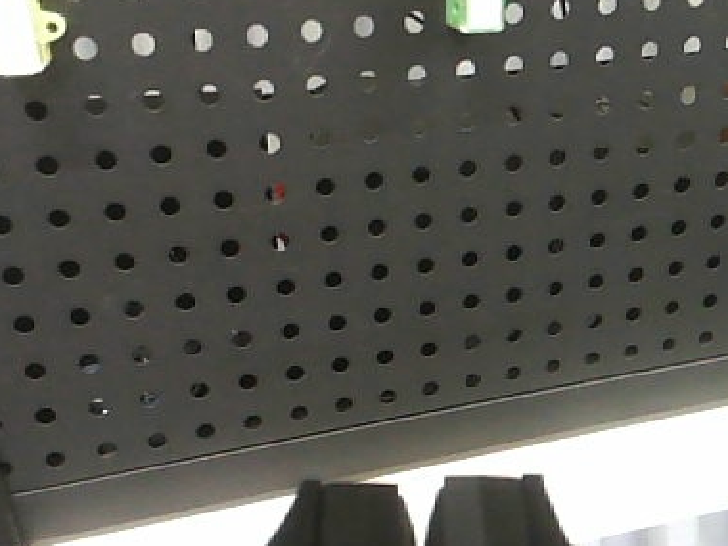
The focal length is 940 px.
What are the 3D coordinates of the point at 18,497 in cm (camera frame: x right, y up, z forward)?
(-11.2, -7.3, 31.3)

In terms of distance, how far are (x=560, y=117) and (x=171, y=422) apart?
6.43 inches

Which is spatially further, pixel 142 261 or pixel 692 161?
pixel 692 161

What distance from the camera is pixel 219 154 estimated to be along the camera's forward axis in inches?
11.50

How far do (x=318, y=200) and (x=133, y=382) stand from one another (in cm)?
8.4

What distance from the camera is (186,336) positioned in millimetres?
306

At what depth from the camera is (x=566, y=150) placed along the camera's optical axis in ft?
1.03

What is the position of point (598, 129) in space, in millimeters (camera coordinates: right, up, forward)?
(79, 48, 313)

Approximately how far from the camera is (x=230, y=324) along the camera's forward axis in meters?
0.31

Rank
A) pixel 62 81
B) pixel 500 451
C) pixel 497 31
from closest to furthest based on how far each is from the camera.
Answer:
pixel 62 81, pixel 497 31, pixel 500 451

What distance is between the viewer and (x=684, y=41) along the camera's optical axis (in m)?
0.31

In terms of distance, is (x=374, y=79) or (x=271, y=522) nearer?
(x=374, y=79)

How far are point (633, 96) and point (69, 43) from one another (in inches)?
6.93

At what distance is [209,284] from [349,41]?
0.286 ft

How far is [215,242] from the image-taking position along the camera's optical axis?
29.8 centimetres

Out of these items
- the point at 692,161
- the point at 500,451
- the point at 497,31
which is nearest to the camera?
the point at 497,31

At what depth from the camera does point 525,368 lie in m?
0.34

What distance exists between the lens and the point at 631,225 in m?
0.33

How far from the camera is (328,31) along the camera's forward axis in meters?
0.28

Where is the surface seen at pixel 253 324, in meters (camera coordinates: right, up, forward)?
(-0.036, -0.017, 0.310)

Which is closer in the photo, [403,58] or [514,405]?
[403,58]

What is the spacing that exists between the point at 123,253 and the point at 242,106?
5.8 cm

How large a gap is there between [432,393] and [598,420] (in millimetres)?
70
